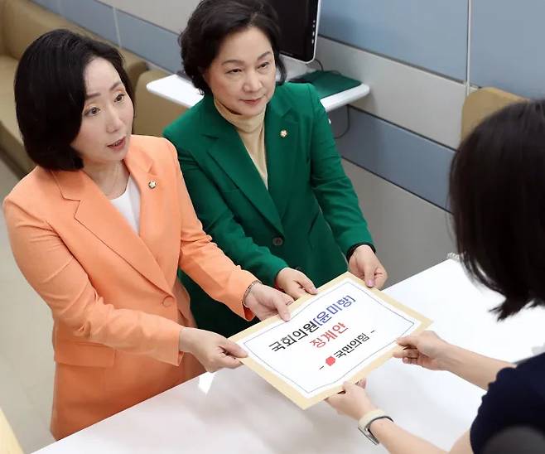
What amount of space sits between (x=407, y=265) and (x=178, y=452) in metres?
1.85

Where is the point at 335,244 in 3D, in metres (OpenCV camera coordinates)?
(0.20, 0.06, 2.10)

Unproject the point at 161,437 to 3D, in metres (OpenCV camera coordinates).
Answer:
(-0.23, 0.44, 1.41)

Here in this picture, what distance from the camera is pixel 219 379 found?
1.55 meters

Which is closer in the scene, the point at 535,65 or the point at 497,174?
the point at 497,174

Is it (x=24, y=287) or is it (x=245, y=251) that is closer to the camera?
(x=245, y=251)

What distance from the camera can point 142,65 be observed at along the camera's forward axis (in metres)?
4.23

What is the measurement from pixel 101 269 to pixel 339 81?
164 cm

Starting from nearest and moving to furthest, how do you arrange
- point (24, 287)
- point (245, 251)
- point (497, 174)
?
point (497, 174) → point (245, 251) → point (24, 287)

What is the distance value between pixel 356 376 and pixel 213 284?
19.3 inches

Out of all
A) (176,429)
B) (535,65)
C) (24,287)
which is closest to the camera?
(176,429)

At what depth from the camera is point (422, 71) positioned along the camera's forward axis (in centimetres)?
252

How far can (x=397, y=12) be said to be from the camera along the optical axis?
8.27 ft

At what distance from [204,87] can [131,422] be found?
2.87 feet

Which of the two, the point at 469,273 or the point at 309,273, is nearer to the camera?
the point at 469,273

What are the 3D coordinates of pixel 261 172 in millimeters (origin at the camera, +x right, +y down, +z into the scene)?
(-31, -151, 1868)

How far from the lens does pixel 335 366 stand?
1412mm

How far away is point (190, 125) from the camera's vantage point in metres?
1.79

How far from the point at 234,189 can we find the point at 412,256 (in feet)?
4.51

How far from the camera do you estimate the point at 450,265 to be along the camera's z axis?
6.15 ft

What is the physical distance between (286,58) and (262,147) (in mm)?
1346

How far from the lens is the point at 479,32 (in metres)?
2.25

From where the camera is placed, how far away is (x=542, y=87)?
212 cm
